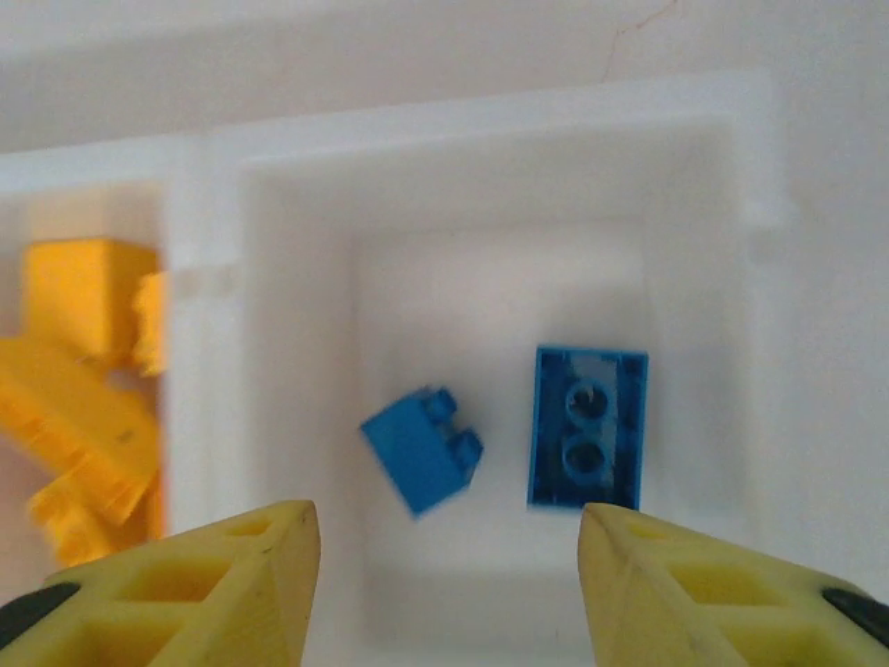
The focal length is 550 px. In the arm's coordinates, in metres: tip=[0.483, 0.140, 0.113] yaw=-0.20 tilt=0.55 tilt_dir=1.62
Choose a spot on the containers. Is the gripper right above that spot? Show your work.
Containers: pixel (486, 132)
Spot straight below the gripper: (484, 459)
Offset right in the image ≈ 0.005 m
Offset up in the image ≈ 0.076 m
Image right, in the arm's axes = (cos(yaw), sin(yaw)) = (cos(-0.20), sin(-0.20)) = (0.980, -0.199)
Image up, in the arm's axes = (-sin(yaw), cos(yaw)) = (0.199, 0.980)
Move = offset right * image right + offset up * image up = 0.005 * (0.980, -0.199) + 0.076 * (0.199, 0.980) = (0.020, 0.073) m
Goal = tip + move = (0.483, 0.140) + (0.020, 0.073) = (0.503, 0.213) m
Length of the move = sqrt(0.020^2 + 0.073^2) = 0.076 m
Lined up (within 0.02 m)? 0.076 >= 0.02, so no
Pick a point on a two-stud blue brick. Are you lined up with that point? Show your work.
Two-stud blue brick: pixel (421, 455)
Spot straight below the gripper: (484, 459)
Offset right in the image ≈ -0.017 m
Offset up in the image ≈ 0.004 m
Image right, in the arm's axes = (cos(yaw), sin(yaw)) = (cos(-0.20), sin(-0.20)) = (0.980, -0.199)
Image up, in the arm's axes = (-sin(yaw), cos(yaw)) = (0.199, 0.980)
Move = offset right * image right + offset up * image up = -0.017 * (0.980, -0.199) + 0.004 * (0.199, 0.980) = (-0.016, 0.007) m
Goal = tip + move = (0.483, 0.140) + (-0.016, 0.007) = (0.467, 0.147) m
Length of the move = sqrt((-0.016)^2 + 0.007^2) = 0.017 m
Lined up (within 0.02 m)? 0.017 < 0.02, so yes
